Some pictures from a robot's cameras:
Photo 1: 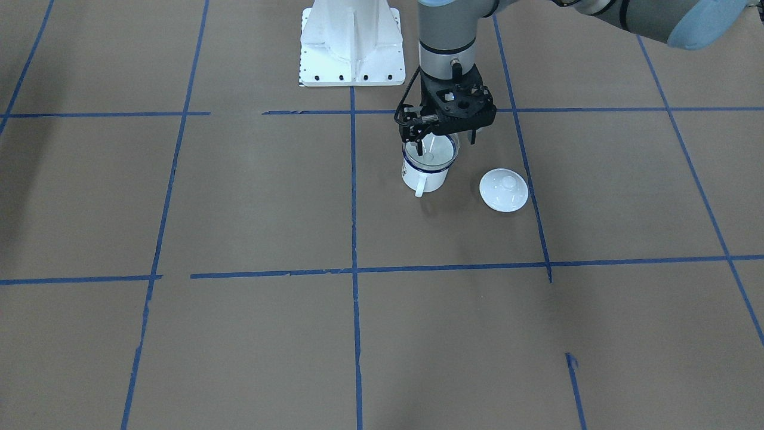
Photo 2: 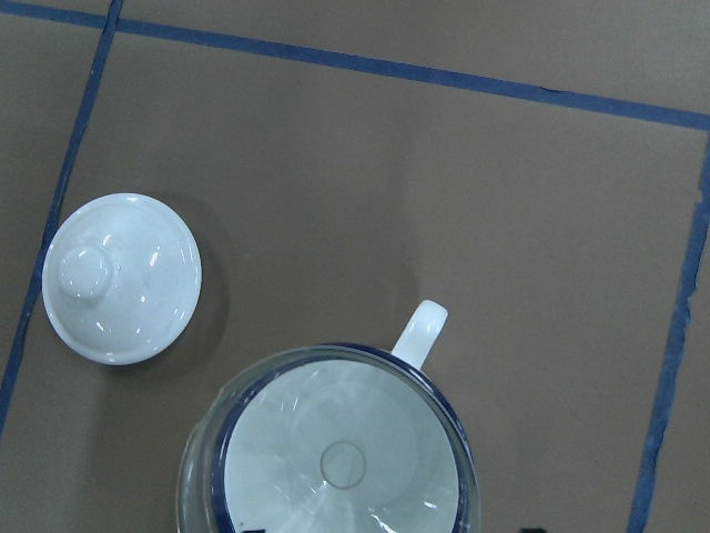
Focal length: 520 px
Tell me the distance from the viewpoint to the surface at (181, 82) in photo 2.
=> 378 mm
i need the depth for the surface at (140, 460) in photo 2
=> 346 mm
